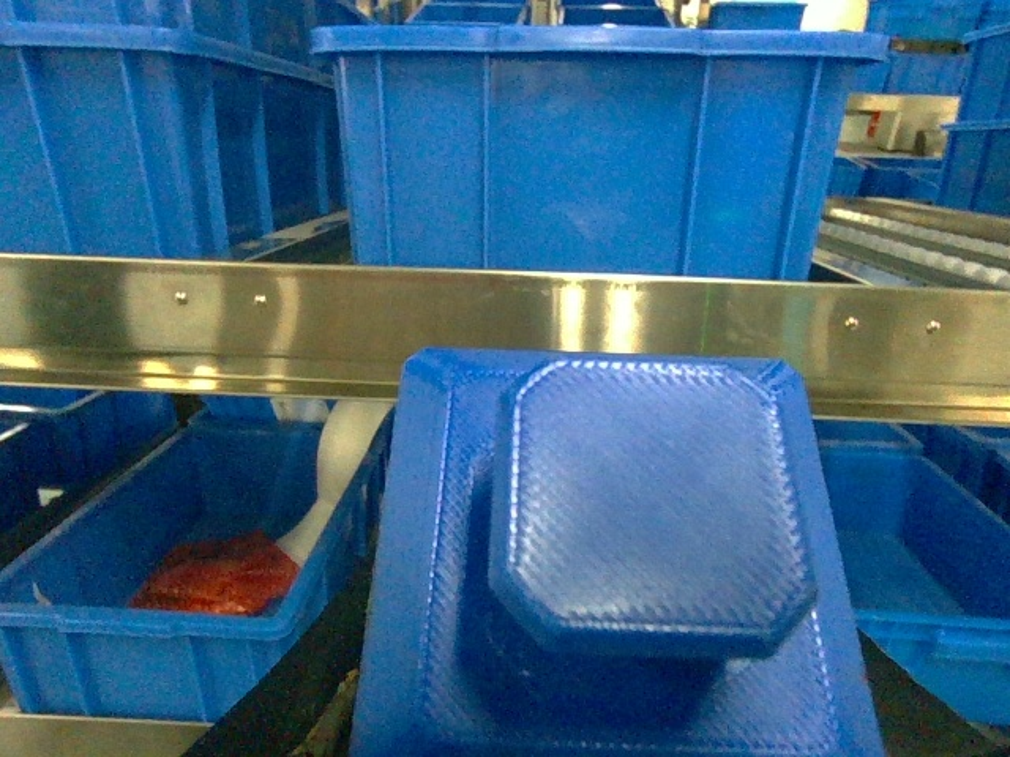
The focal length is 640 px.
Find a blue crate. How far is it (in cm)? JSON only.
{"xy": [650, 182], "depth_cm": 41.6}
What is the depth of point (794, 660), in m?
0.064
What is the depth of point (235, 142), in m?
0.501
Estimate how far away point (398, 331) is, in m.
0.439
